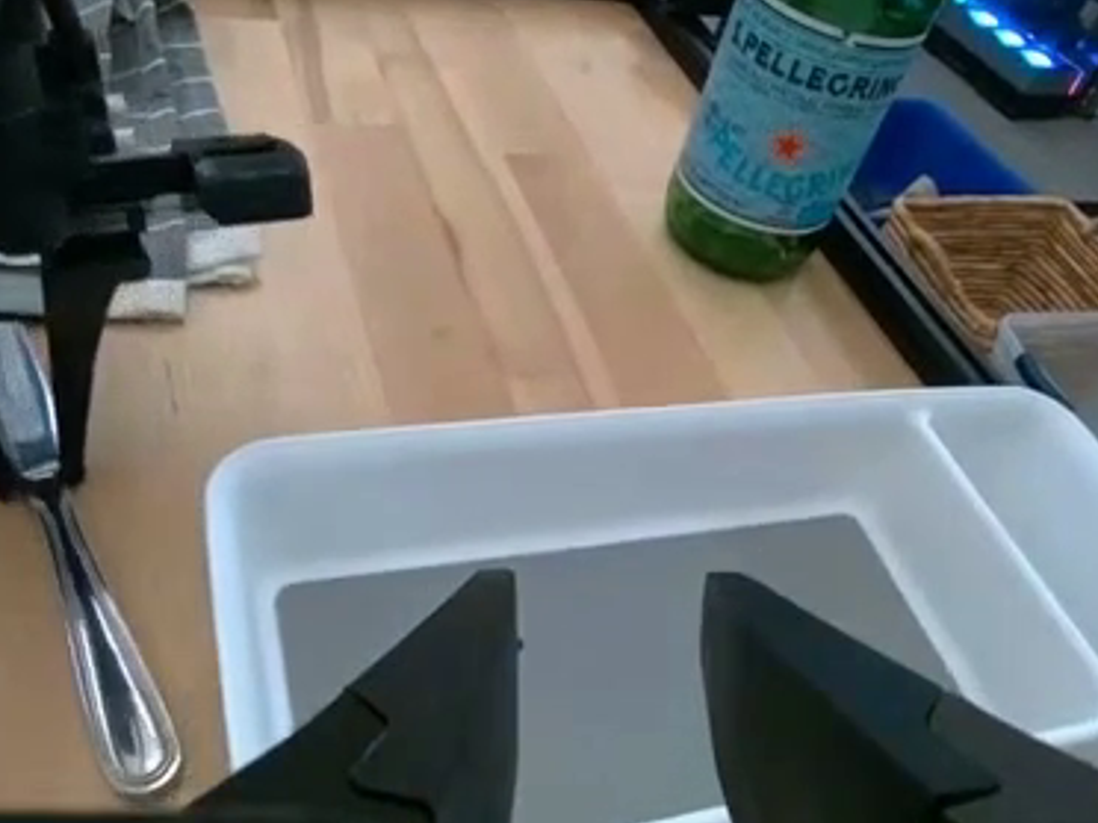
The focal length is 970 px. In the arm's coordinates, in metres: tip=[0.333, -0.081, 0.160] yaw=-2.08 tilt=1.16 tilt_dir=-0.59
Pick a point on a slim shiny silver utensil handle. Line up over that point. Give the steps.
Slim shiny silver utensil handle: at (122, 703)
Where the gripper would land: below the image
Gap right in the image ≈ -0.090 m
Gap up in the image ≈ 0.078 m
Image right, in the arm's axes = (cos(yaw), sin(yaw)) = (cos(-2.08), sin(-2.08)) = (-0.487, -0.873)
Image up, in the arm's axes = (-sin(yaw), cos(yaw)) = (0.873, -0.487)
Move = gap right · image right + gap up · image up = -0.090 · (-0.487, -0.873) + 0.078 · (0.873, -0.487) = (0.112, 0.041) m
Goal = tip + move = (0.333, -0.081) + (0.112, 0.041) = (0.445, -0.040) m
Length of the move = √(0.112² + 0.041²) = 0.119 m
Already lined up (within 0.02 m)? 0.119 ≥ 0.02, so no
